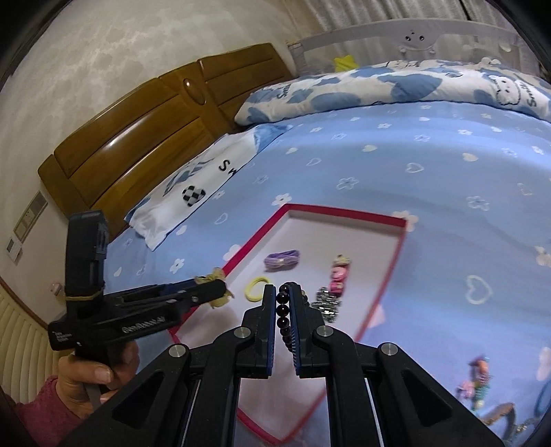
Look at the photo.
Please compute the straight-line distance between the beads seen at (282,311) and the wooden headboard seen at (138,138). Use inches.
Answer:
It's about 40.1 in.
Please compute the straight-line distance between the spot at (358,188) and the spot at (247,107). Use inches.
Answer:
It's about 37.4 in.
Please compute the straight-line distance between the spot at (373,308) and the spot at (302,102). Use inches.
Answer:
It's about 37.6 in.
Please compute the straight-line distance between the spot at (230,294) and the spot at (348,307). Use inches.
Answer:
It's about 5.1 in.
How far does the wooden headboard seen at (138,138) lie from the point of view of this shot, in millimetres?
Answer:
Approximately 733 mm.
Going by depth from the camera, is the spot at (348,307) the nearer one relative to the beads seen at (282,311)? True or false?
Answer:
false
